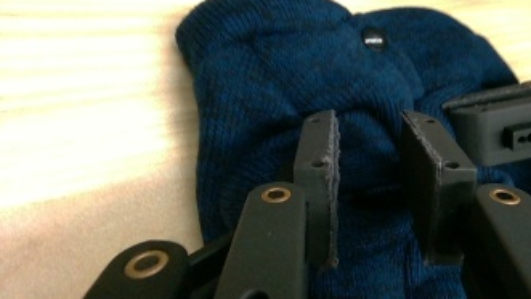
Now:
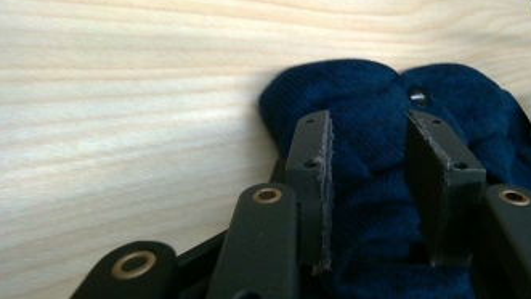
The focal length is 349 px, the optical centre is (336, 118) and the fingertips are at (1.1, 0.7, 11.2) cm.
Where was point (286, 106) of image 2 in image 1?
[201, 39]
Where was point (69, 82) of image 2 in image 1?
out of view
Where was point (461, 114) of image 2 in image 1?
[420, 61]
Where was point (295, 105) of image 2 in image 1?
[213, 38]
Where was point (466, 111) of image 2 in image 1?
[426, 57]
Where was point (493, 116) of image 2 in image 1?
[459, 61]
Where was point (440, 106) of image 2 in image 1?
[398, 52]
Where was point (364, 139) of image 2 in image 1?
[297, 80]
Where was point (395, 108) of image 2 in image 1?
[340, 48]
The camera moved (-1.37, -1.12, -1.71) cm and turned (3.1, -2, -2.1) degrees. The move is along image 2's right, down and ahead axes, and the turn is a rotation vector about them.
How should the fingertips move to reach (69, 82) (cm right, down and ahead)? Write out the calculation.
Same point in image 1: out of view, so can't triangulate
Estimated depth ≈ 10.5 cm
Right of the camera = (x - centre x) · depth / focal length = (69 - 336) · 10.5 / 349 = -8.0 cm
Down from the camera = (y - centre y) · depth / focal length = (82 - 118) · 10.5 / 349 = -1.1 cm
From the fingertips = (right, down, depth) - fingertips = (-8.0, -1.1, 10.5) - (1.1, 0.7, 11.2) = (-9.1, -1.8, -0.7) cm
Between the fingers? no
